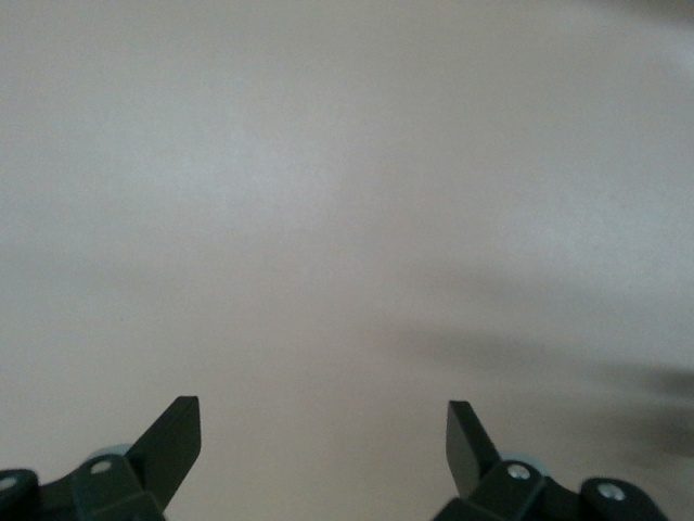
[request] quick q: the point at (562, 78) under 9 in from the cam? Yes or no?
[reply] no
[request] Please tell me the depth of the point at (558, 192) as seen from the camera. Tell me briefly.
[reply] Looking through the camera, the point at (558, 192) is about 20.9 in away.
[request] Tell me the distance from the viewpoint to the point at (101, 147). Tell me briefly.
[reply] The depth of the point at (101, 147) is 21.8 in.
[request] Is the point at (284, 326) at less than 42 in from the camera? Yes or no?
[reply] yes
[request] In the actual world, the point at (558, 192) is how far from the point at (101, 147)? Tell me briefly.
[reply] distance from the point at (558, 192) to the point at (101, 147) is roughly 23.6 in
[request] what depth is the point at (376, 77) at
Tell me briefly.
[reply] Looking through the camera, the point at (376, 77) is about 20.8 in away.
